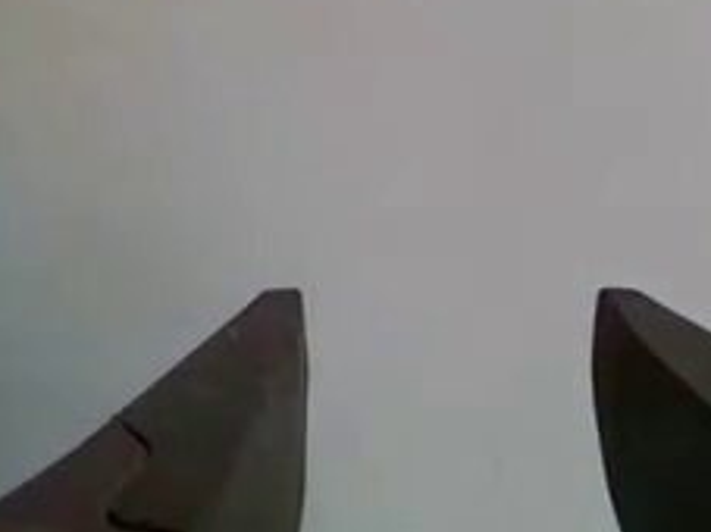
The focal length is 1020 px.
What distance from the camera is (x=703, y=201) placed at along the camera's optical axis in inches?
10.88

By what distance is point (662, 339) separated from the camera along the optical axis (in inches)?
3.74

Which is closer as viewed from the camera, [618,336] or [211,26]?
[618,336]

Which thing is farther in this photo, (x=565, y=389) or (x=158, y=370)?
(x=565, y=389)

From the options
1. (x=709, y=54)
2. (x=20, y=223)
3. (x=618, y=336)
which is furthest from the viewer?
(x=709, y=54)

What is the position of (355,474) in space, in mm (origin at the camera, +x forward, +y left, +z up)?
(258, 0, -51)

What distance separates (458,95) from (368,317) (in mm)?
60

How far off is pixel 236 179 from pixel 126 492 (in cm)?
18.1

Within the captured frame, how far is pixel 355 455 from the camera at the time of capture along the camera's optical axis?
0.258m

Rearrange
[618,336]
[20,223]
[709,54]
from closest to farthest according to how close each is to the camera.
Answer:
[618,336] < [20,223] < [709,54]

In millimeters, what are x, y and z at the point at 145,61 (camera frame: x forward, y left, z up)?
(237, 49, 48)

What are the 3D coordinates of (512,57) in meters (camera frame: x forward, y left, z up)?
(0.258, -0.040, 0.054)

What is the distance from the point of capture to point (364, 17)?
24.8 cm

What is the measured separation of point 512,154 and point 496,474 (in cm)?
8.2

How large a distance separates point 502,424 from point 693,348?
0.588 ft

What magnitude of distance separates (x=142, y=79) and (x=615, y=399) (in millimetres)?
165

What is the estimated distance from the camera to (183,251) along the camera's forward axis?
0.241 metres

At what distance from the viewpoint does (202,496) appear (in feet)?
0.212

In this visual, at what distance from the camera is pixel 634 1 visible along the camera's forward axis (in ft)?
0.873

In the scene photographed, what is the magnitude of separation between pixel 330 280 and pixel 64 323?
0.207 feet

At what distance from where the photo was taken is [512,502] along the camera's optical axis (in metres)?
0.270

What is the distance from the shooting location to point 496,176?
260 millimetres

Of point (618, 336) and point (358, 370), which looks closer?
point (618, 336)
